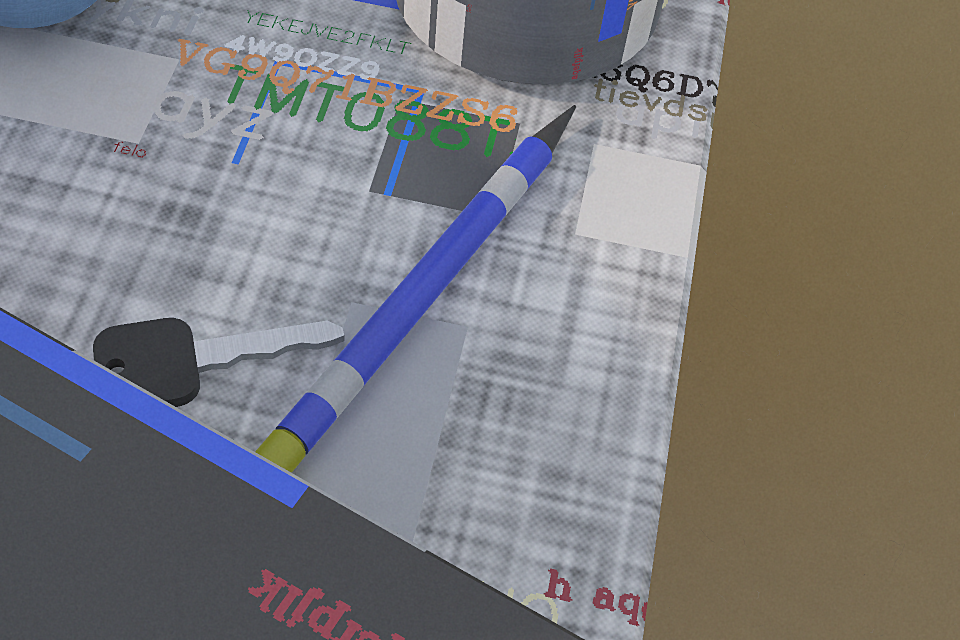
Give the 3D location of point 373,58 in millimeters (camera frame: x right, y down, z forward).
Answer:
(-28, -69, 349)

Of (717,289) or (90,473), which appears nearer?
(90,473)

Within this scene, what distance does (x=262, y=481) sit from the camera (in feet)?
0.605

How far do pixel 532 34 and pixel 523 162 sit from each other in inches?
1.30

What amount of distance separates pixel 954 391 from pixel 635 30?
80.0 centimetres

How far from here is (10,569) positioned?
0.174m

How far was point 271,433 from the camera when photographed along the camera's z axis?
274 mm

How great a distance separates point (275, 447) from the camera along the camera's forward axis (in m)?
0.270

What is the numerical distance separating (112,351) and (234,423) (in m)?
0.032

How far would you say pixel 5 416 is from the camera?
187 millimetres

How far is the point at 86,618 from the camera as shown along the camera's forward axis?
0.171 meters

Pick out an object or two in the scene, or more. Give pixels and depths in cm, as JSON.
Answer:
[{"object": "pen", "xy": [410, 300], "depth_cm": 29.4}]

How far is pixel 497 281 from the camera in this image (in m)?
0.310

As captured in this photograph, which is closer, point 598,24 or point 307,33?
point 598,24

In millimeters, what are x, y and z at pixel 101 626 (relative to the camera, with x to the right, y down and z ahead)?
(-49, 40, 171)

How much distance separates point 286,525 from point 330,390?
99mm

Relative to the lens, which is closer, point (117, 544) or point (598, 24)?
point (117, 544)

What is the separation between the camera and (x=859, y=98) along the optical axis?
1236 millimetres
